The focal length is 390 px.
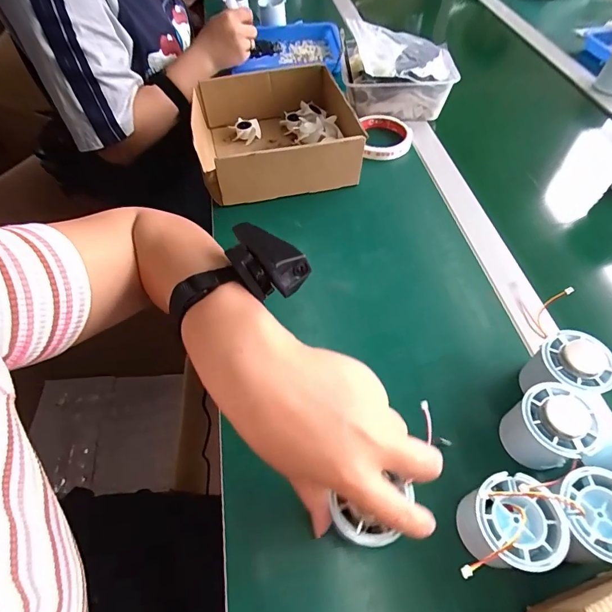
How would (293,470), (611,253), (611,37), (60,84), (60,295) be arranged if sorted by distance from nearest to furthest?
1. (293,470)
2. (60,295)
3. (60,84)
4. (611,37)
5. (611,253)

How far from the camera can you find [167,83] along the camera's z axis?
23.67 inches

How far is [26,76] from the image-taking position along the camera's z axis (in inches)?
41.82

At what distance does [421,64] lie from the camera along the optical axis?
565 millimetres

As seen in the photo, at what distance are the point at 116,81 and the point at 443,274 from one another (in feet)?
1.691

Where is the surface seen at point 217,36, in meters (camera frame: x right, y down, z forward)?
(-0.129, -0.394, 0.565)

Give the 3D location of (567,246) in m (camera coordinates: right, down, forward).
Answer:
(0.735, -0.167, 1.077)

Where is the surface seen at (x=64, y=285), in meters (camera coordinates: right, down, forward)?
(-0.173, -0.015, 0.276)

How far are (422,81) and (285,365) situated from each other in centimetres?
51.3

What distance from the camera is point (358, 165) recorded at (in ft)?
1.600

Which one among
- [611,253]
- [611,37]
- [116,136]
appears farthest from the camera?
[611,253]

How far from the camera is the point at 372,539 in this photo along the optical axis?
0.793 ft

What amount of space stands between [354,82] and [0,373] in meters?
0.552

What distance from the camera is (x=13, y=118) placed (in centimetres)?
120.4

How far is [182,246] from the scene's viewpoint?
1.038ft

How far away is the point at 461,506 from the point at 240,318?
22.3 centimetres

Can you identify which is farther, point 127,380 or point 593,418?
point 127,380

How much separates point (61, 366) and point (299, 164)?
976mm

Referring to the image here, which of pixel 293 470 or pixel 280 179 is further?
pixel 280 179

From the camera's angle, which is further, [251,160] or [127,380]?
[127,380]

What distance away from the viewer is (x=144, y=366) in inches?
44.56

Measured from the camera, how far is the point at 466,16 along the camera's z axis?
1324 millimetres

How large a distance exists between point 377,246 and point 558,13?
99.9 centimetres
